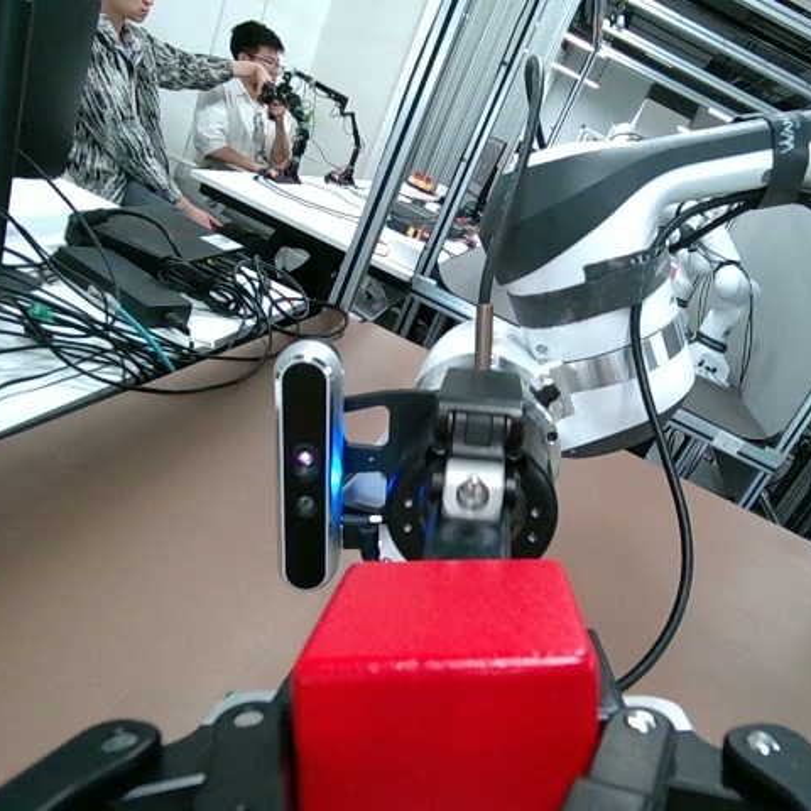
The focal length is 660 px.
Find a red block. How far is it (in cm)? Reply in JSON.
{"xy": [446, 683], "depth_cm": 10.9}
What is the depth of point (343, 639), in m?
0.12
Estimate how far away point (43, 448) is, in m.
0.59
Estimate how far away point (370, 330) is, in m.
1.29
